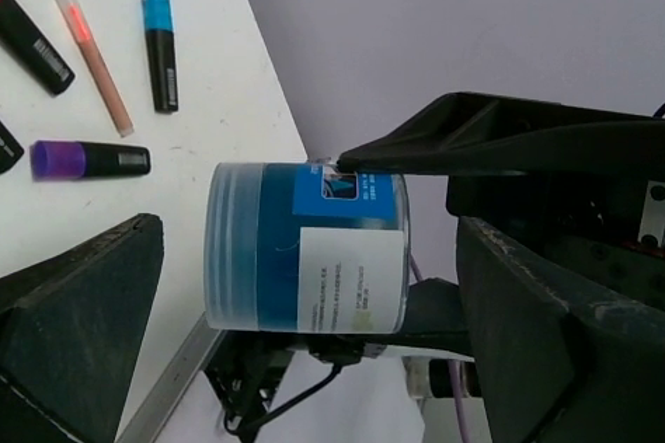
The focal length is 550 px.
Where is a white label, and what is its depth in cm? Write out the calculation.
Pixel: (351, 268)
Edge pixels: (300, 279), (405, 282)
Size in pixels = √((405 − 300)² + (282 − 279)²) = 105 px
True size ≈ 3.5 cm
Distance from the camera = focal length × true size / size in pixels = 550 × 3.5 / 105 = 18.3 cm
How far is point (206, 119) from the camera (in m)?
0.561
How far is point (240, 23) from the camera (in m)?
0.644
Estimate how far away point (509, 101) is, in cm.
23.5
